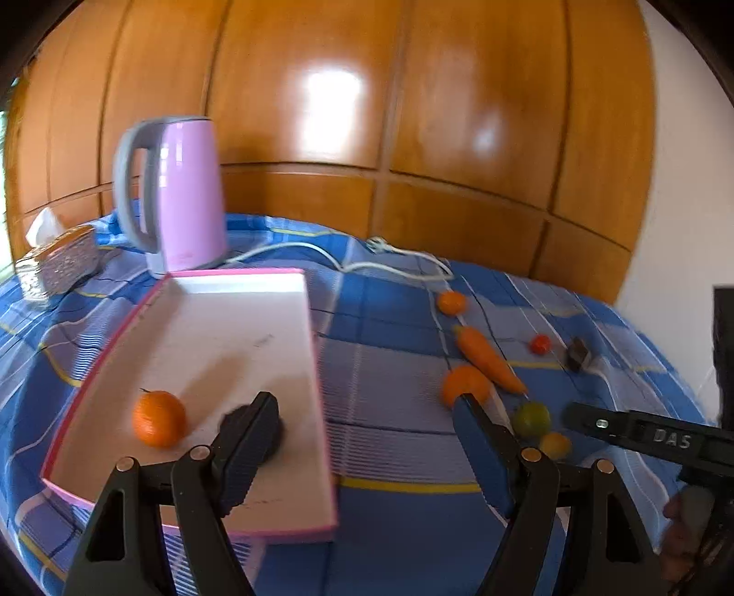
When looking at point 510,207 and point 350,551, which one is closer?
point 350,551

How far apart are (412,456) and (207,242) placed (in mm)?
387

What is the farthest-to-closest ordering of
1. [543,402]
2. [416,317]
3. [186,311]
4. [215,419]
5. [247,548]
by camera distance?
[416,317] → [186,311] → [543,402] → [215,419] → [247,548]

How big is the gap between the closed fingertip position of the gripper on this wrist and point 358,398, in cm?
9.6

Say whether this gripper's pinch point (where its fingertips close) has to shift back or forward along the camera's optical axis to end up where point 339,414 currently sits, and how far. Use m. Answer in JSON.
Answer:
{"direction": "forward", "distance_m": 0.072}

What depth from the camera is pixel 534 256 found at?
568 millimetres

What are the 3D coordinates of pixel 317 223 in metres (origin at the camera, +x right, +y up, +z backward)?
(-0.097, 0.194, -0.544)

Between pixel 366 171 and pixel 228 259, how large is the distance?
0.998ft

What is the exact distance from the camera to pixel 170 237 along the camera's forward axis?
0.316 metres

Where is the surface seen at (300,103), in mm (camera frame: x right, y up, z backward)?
(-124, 413, -414)

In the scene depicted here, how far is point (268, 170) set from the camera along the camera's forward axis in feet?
1.592

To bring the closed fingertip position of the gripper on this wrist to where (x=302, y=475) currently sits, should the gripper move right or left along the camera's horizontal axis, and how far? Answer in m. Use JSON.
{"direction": "left", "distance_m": 0.038}

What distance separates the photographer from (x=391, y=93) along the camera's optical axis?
0.405 metres

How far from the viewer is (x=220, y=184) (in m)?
0.358

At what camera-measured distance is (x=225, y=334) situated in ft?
0.848

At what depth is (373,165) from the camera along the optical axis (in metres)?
0.485

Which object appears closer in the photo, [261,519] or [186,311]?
[261,519]

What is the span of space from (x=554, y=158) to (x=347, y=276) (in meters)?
0.538

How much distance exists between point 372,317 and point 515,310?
0.255 metres

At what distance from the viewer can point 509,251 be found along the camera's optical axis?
22.26 inches

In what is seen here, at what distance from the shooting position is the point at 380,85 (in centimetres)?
39.6

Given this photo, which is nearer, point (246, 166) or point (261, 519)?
point (261, 519)

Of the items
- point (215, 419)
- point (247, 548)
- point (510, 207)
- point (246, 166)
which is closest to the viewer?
point (247, 548)

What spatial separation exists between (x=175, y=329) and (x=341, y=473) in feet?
0.739

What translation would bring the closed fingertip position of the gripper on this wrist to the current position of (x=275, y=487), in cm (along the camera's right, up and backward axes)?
(-5.3, -6.5, -0.9)

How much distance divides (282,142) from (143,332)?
0.431 meters

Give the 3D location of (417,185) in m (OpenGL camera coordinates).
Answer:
(0.103, 0.263, -0.504)
